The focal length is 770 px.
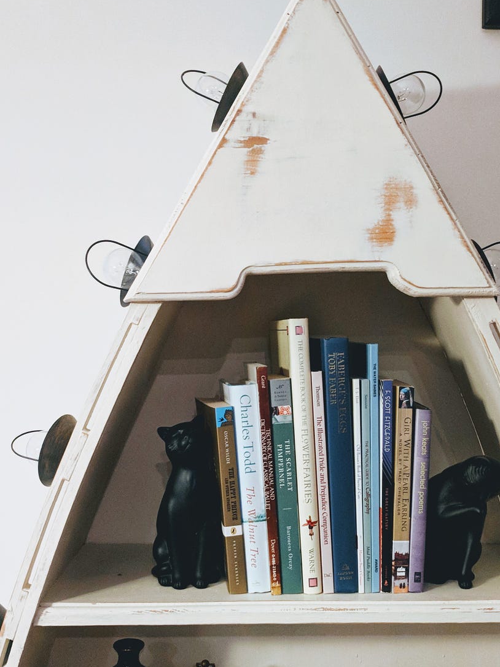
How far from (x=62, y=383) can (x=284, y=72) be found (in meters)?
0.60

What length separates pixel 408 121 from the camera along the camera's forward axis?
1.22 metres

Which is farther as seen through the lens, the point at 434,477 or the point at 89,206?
the point at 89,206

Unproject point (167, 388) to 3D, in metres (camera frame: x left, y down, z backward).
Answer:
(0.12, 0.08, -1.18)

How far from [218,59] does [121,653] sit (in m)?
0.88

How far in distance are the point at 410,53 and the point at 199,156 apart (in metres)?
0.37

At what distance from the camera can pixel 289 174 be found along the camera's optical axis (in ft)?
2.84

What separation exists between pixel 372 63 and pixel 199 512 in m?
0.72

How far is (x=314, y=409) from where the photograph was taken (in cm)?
93

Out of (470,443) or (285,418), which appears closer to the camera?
(285,418)

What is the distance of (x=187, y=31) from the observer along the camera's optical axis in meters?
1.22

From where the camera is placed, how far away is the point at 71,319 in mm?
1218

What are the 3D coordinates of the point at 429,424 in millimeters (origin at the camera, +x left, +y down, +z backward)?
(-218, 110, -927)

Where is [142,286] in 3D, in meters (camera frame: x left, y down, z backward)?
(0.12, -0.05, -0.87)

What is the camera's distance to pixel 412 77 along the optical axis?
1069 millimetres

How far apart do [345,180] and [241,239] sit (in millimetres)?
135

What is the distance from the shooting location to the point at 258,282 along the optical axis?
118 centimetres

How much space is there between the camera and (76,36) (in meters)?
1.23

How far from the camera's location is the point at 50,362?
1219 mm

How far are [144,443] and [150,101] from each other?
1.75 feet

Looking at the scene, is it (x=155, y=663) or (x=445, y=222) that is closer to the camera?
(x=445, y=222)
